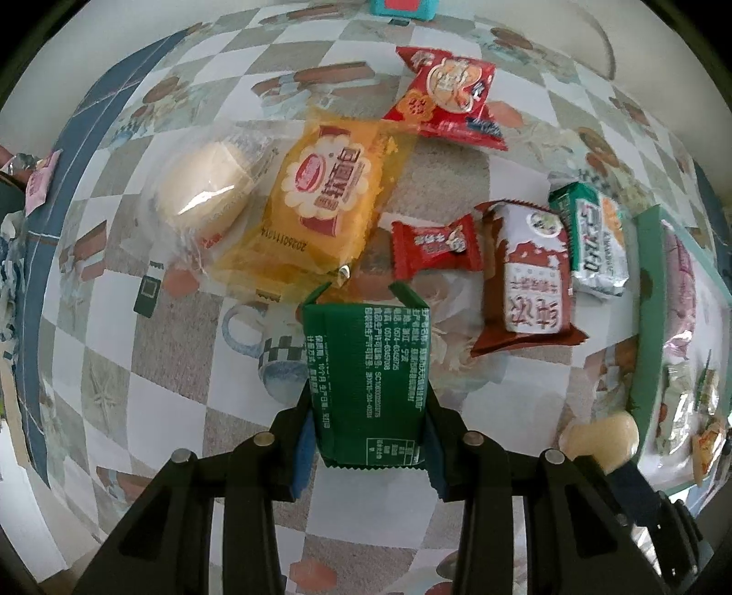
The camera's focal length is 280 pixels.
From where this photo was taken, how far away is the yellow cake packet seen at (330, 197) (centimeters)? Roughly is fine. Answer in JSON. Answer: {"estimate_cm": 10}
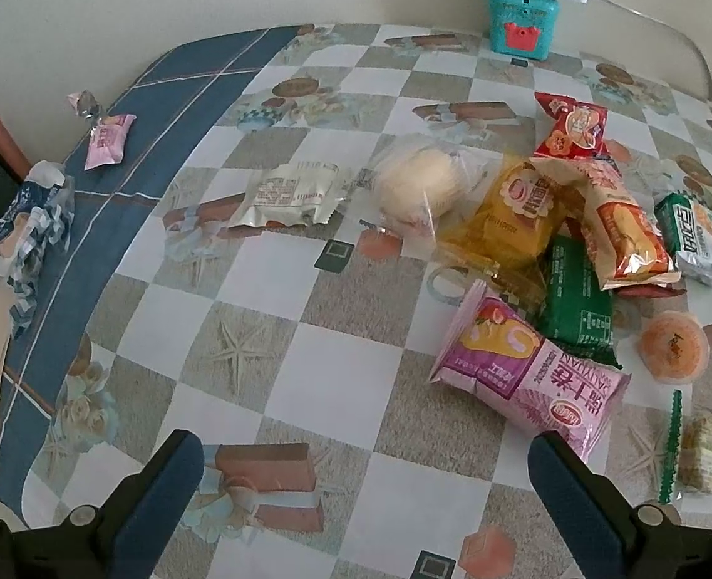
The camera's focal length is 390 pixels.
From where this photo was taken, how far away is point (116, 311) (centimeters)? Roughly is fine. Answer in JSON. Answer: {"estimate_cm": 26}
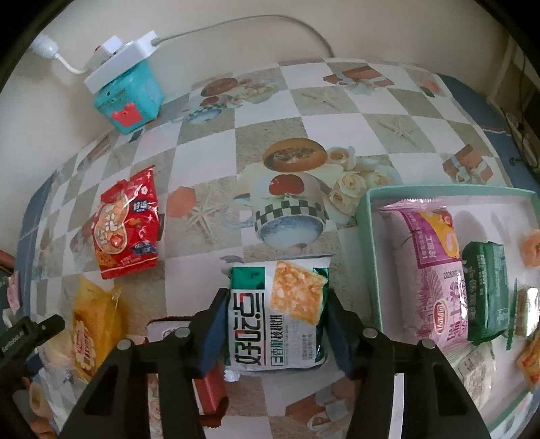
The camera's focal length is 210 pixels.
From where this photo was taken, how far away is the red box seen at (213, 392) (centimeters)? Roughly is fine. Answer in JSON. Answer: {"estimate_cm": 9}
